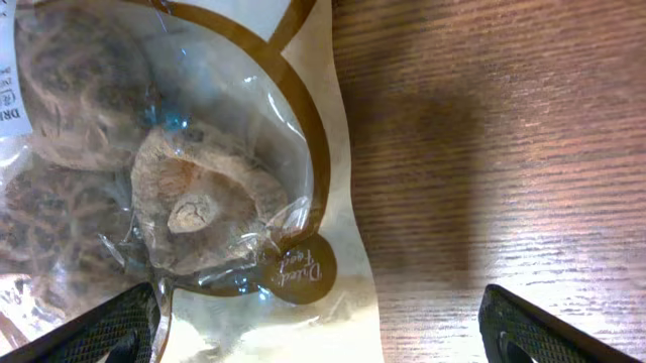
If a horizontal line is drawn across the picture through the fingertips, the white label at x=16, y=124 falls above it.
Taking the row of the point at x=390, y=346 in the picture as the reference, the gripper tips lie above it.
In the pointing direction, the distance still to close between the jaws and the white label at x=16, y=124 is 0.3 inches.
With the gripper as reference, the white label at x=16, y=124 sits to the left.
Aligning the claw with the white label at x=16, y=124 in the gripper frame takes 3.0 inches to the left and 2.0 inches up.
